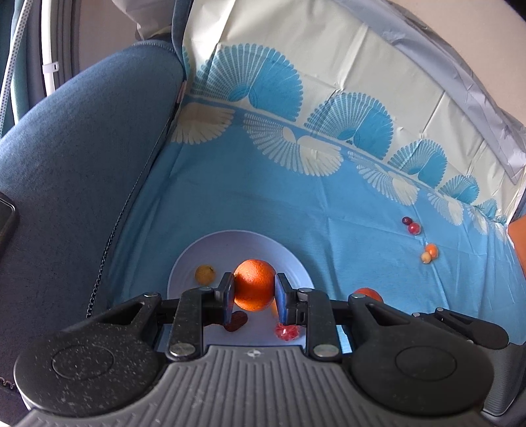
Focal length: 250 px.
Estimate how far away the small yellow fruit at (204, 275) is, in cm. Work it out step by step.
Physical size ≈ 2.7 cm
Endpoints: (194, 275), (215, 275)
Size in the image = 215 - 194 = 21 px
Depth = focal length × physical size / size in the image = 250 × 2.7 / 21 = 32.1 cm
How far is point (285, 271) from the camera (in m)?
0.343
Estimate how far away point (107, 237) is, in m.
0.250
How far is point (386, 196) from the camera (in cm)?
57.0
